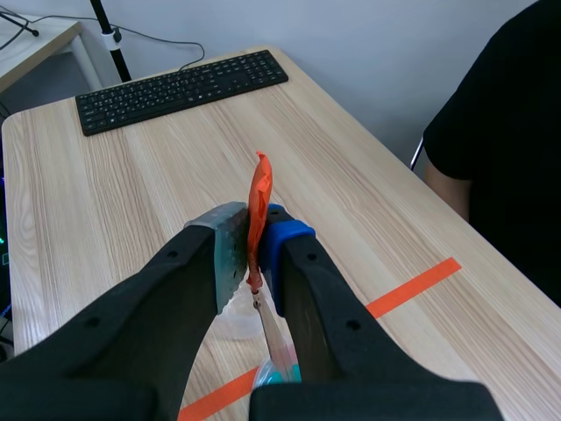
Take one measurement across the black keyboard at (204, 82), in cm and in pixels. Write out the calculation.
True span ≈ 41.8 cm
Endpoints: (79, 117), (278, 63)
Span in the image = √((278 − 79)² + (117 − 63)²) = 206 px
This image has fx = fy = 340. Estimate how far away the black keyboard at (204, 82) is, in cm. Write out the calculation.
Distance = focal length × true span / span in the image = 340 × 41.8 / 206 = 69.0 cm
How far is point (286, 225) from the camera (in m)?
0.108
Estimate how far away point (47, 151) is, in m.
0.607
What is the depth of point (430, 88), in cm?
83.4
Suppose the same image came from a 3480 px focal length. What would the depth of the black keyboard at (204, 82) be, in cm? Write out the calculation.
Distance = focal length × true span / span in the image = 3480 × 41.8 / 206 = 706.1 cm
